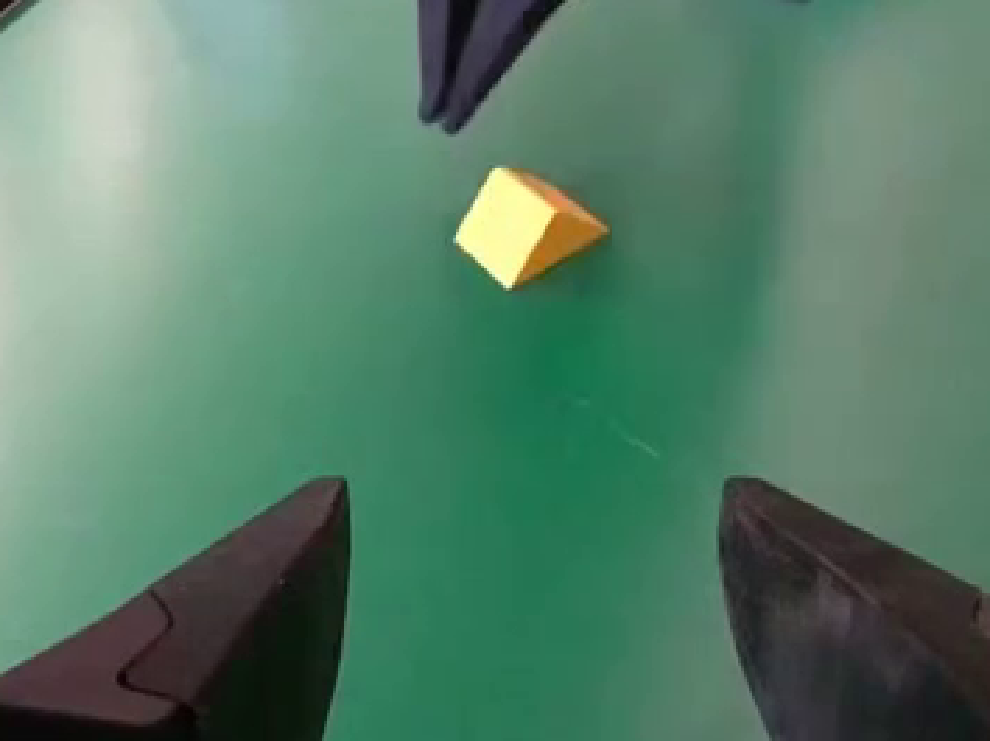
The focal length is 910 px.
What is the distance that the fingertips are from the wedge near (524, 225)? Around 17.1 cm to the wedge near (524, 225).
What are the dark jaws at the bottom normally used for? They are normally used for gripping and holding objects.
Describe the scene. A yellow triangular block lies on a smooth green surface with some glare and a faint pale scratch. Two dark gripper jaws reach in from the bottom corners, held wide apart. Another pair of dark, narrow tips points down from the top edge, close to the block.
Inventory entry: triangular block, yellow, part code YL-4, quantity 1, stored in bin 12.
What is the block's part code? YL-4
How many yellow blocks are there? There is one yellow block.
